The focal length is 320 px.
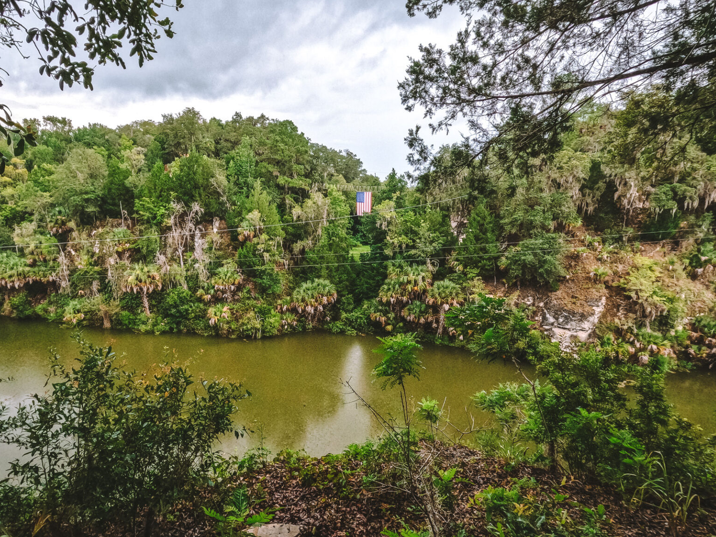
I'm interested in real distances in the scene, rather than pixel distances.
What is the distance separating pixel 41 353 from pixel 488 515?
12.1 metres

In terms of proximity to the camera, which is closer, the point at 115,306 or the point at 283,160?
the point at 115,306

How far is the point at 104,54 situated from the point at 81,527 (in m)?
2.94

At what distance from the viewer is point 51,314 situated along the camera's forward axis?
12.0 meters

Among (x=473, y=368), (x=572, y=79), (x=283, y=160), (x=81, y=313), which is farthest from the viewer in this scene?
(x=283, y=160)

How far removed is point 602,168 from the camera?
12.7 m

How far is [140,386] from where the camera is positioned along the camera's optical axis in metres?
2.00

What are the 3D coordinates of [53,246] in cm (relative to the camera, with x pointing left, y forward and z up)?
(1332, 1264, 95)

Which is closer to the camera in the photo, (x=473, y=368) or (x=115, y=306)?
(x=473, y=368)

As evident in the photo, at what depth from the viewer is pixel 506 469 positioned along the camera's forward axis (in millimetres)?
3526

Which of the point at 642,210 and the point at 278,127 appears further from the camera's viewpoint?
the point at 278,127

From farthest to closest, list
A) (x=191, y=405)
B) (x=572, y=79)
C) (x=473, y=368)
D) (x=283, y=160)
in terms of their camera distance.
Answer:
(x=283, y=160)
(x=473, y=368)
(x=572, y=79)
(x=191, y=405)

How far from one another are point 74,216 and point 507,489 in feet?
62.0

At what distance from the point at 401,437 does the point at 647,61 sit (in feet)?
12.6

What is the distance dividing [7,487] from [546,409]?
15.3 feet

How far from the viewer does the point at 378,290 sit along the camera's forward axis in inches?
526

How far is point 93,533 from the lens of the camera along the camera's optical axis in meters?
1.78

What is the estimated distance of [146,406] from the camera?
1.87 meters

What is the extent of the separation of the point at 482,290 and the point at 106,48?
465 inches

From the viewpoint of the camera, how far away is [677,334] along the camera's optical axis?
10.3 m

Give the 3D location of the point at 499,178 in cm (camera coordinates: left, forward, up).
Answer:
(-151, 375, 97)

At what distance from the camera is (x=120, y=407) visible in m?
1.82

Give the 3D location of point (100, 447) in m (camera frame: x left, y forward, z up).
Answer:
(1.44, 1.58, -1.00)
